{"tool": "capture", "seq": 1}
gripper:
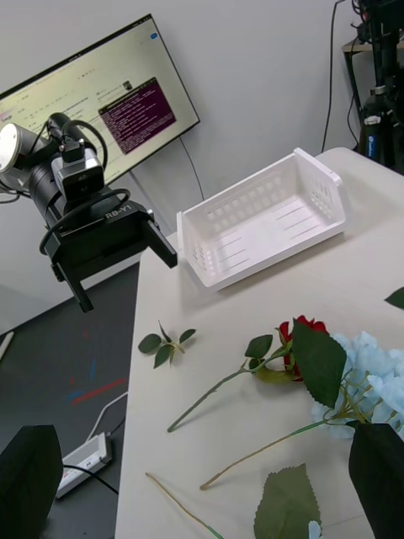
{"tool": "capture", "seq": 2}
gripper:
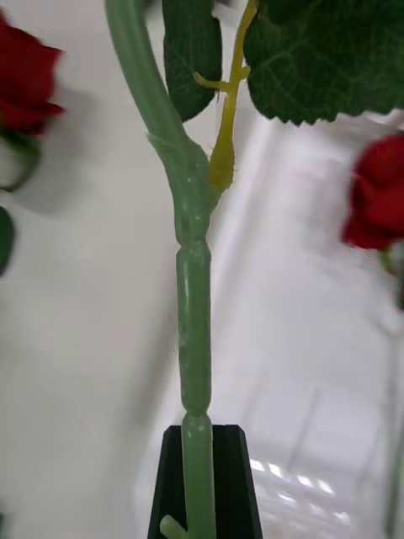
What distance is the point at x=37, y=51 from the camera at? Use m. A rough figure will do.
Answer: 0.2 m
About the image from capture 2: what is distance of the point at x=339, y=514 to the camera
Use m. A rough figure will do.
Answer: 0.3 m
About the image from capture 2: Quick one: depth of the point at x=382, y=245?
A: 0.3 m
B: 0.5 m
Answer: A
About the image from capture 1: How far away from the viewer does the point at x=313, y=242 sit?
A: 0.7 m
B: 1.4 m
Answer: A
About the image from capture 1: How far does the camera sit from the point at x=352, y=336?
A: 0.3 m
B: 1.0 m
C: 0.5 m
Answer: C
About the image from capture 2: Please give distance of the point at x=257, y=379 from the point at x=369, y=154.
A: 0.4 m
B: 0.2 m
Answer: B
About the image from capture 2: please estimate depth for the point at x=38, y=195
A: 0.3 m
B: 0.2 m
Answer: A
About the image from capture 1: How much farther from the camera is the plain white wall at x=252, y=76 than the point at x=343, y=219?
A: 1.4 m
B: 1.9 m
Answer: A
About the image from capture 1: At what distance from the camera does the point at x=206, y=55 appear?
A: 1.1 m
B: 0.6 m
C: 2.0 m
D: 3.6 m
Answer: C
